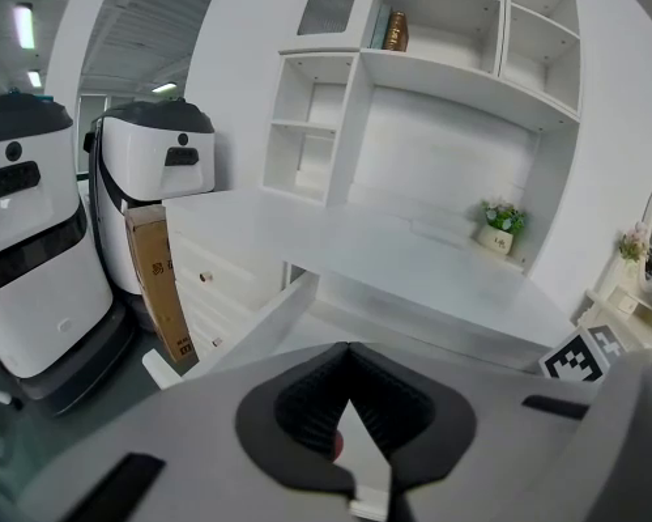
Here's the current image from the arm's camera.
### Which is the closer of the two, the surface at (x=276, y=325) or the surface at (x=207, y=158)?
the surface at (x=276, y=325)

### From the camera, how far is the surface at (x=525, y=323)? No need to be exact.
226 millimeters

### How far away from the viewer does the surface at (x=505, y=113) sit? No need to be exact.
412 millimeters

### Camera-to-surface at (x=348, y=151) range? No need to be exact.
622 millimeters

### how far away is the surface at (x=299, y=92) from the camera in this shot
No need to be exact.
630 millimeters

